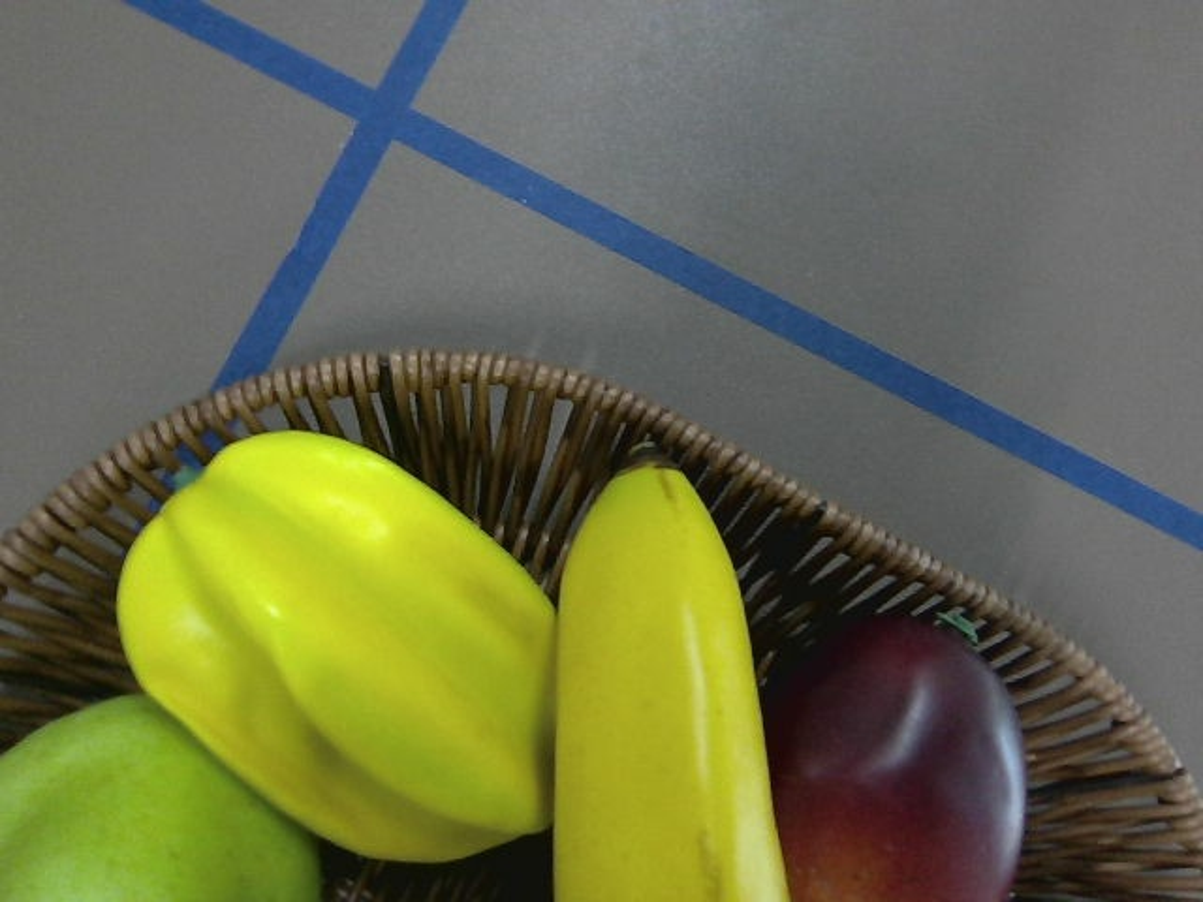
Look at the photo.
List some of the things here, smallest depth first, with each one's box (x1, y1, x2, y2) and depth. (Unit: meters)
- yellow banana: [555, 445, 789, 902]; 0.123 m
- green apple: [0, 695, 321, 902]; 0.143 m
- brown wicker basket: [0, 350, 1203, 902]; 0.194 m

